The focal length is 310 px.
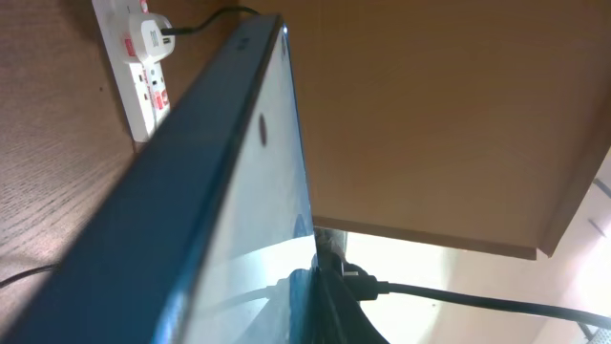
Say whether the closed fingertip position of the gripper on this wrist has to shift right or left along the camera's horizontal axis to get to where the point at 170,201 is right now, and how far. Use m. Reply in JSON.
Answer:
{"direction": "left", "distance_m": 0.021}

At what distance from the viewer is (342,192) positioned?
85.9 cm

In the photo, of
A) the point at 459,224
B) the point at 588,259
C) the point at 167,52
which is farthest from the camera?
the point at 588,259

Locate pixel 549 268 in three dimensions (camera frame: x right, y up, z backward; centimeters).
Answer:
(208.8, -82.7, -262.9)

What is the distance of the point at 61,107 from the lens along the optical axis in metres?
0.299

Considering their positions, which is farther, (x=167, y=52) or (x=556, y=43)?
(x=556, y=43)

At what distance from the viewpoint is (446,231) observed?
840 millimetres

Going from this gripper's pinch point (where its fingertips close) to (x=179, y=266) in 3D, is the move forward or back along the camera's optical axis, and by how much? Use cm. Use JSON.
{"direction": "back", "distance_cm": 5.4}

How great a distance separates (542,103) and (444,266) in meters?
2.612

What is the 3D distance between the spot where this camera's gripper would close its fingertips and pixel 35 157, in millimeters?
310

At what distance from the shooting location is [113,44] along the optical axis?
1.087 ft

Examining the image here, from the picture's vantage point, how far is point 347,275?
18.8 cm

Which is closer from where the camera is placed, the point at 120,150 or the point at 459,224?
the point at 120,150

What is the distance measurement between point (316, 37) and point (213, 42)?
221 millimetres

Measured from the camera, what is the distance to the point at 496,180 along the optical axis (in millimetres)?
729

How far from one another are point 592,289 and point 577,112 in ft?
8.630

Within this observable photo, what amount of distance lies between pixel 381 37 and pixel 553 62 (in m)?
0.330

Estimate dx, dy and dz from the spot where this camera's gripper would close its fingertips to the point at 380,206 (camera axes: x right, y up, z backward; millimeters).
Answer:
(205, -60, -757)

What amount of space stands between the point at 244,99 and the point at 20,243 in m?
0.325

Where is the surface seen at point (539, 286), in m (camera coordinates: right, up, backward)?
(2.085, -1.012, -2.732)

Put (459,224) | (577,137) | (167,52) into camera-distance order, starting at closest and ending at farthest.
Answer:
(167,52), (577,137), (459,224)

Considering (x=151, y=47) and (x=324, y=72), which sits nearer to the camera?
(x=151, y=47)

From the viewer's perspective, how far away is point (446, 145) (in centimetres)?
71.6

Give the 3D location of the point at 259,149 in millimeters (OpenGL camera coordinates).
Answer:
(-10, 5, -68)

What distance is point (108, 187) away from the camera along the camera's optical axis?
36.2 cm

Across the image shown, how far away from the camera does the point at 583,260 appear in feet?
8.192

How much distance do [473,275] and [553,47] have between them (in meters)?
2.813
